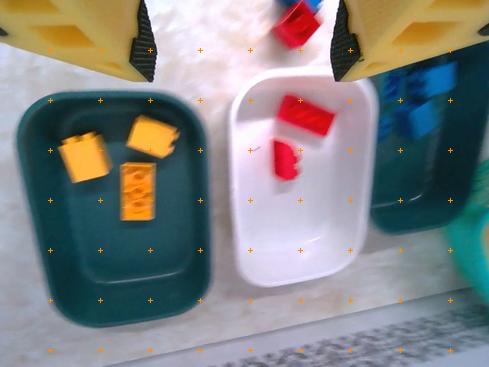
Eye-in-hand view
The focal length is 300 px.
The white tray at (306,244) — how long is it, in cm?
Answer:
24.7 cm.
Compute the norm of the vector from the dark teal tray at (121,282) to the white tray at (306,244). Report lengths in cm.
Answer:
24.4 cm.
